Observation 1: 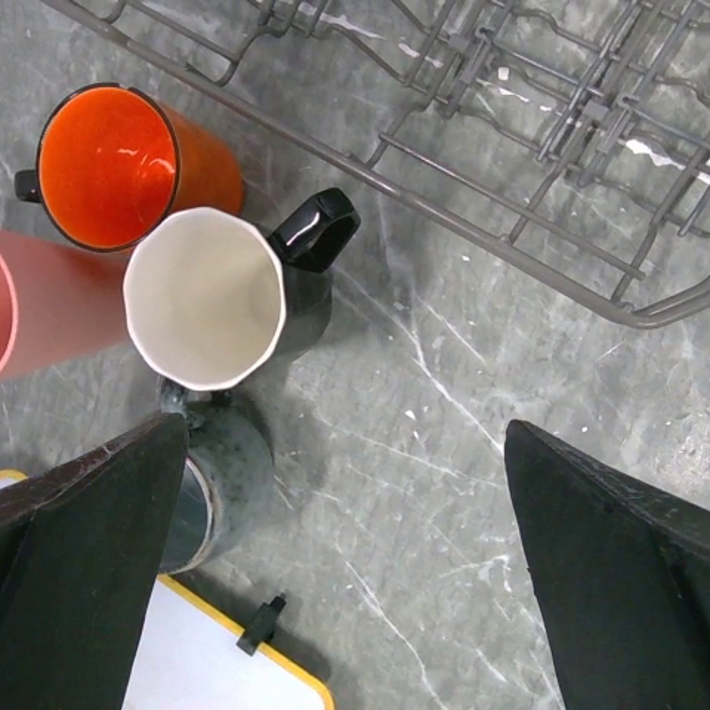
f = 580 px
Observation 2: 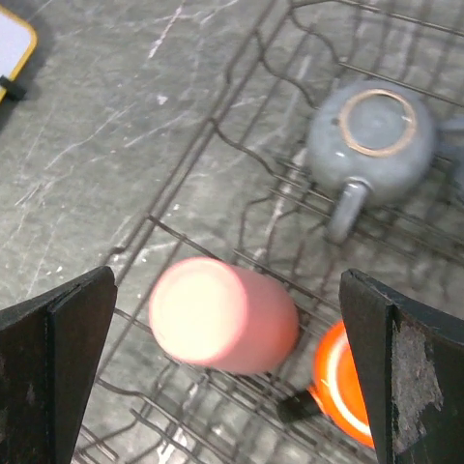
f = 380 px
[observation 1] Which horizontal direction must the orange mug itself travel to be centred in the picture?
right
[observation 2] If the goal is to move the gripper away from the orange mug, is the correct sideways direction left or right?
left
